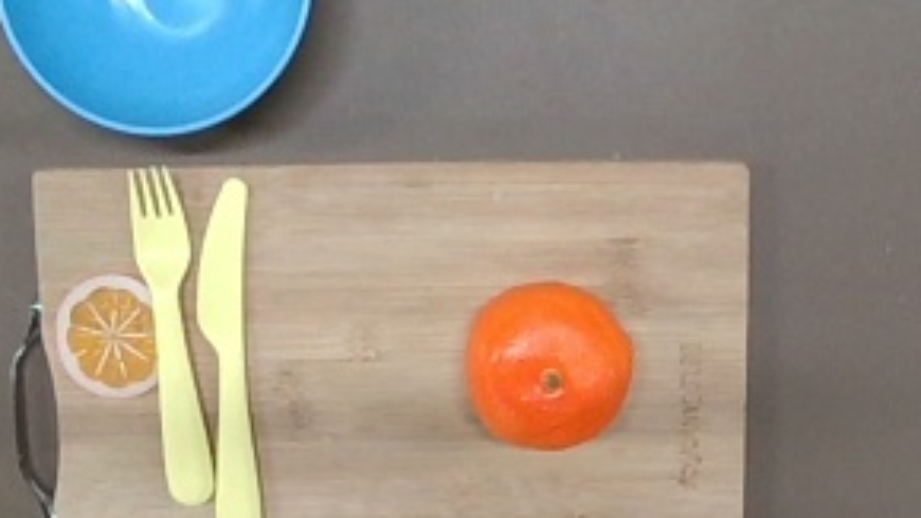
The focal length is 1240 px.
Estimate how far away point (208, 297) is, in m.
0.565
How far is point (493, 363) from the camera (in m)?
0.519
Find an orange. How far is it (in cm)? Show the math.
Pixel: (547, 347)
Opposite edges: (551, 281), (551, 449)
Apparent size = 449 - 281 = 168 px
Real size: about 7.3 cm
Distance from the camera = focal length * real size / apparent size = 1240 * 7.3 / 168 = 53.9 cm
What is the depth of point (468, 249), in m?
0.565
